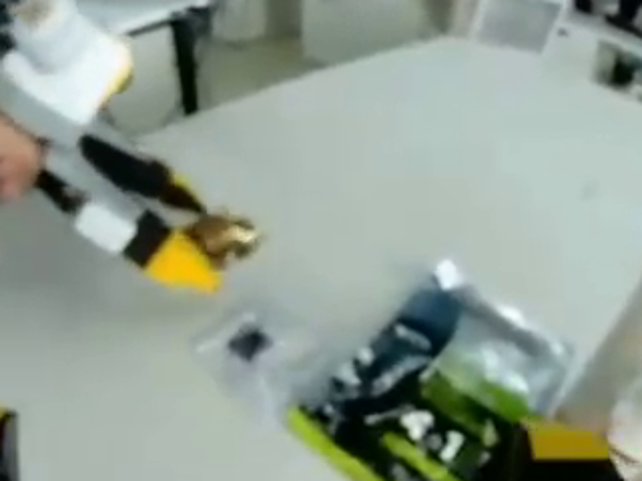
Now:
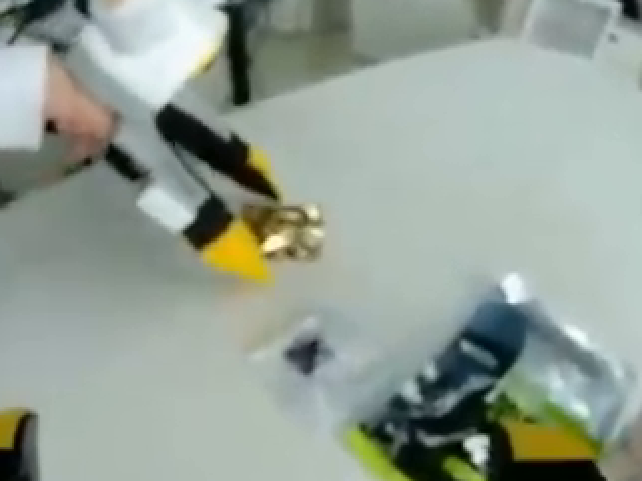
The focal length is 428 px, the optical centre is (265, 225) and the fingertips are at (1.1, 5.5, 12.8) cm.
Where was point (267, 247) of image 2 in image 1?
[209, 250]
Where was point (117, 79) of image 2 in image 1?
[42, 105]
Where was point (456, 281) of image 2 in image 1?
[391, 272]
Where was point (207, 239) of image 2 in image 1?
[147, 255]
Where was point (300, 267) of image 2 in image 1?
[240, 266]
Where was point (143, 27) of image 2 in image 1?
[64, 51]
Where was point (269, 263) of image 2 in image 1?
[214, 264]
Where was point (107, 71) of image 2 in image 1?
[32, 97]
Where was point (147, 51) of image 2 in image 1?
[69, 74]
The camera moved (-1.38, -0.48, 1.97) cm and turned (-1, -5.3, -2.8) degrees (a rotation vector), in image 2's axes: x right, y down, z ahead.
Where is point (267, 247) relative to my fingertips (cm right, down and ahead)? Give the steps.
Same point in image 1: (209, 250)
Lens distortion: small
Corrected for the turn = (209, 250) rotated by (1, 5.3, 2.8) degrees = (248, 241)
Shift in x = 248 - 267 = -19 px
Pixels from centre = 248 - 265 = -17 px
Depth = (focal length × move right - pixels from centre × move ahead) / shift = (428 × (-1.38) - (-17) × 1.97) / (-19) = (-590.64 - (-33.49)) / (-19) = -557.15 / (-19) = 29.3 cm
Right of the camera = (x - centre x) × depth / focal length = (267 - 265) × 29.3 / 428 = 0.1 cm
Down from the camera = (y - centre y) × depth / focal length = (247 - 225) × 29.3 / 428 = 1.5 cm
Offset = (right, down, depth) - fingertips = (0.1, 1.5, 29.3) - (1.1, 5.5, 12.8) = (-1.0, -4.0, 16.5) cm
Is that point where the fingertips would close? no
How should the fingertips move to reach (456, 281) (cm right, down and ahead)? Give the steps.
Same point in image 1: (391, 272)
Lens distortion: too large to triangulate
Estimated depth ≈ 26.5 cm
Right of the camera ≈ 12.8 cm
Down from the camera ≈ 3.8 cm
Offset = (right, down, depth) - fingertips = (12.8, 3.8, 26.5) - (1.1, 5.5, 12.8) = (11.7, -1.7, 13.7) cm
Is that point where the fingertips would close? no
